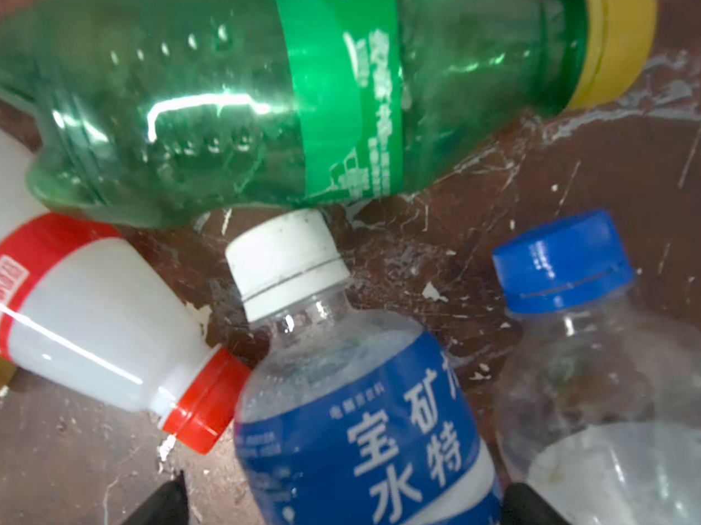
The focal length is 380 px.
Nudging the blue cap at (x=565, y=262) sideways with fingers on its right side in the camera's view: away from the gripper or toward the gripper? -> toward the gripper
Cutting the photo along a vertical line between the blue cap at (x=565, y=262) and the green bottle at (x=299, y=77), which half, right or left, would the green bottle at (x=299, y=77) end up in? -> left
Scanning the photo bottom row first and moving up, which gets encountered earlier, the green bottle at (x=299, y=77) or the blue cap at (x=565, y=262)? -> the blue cap
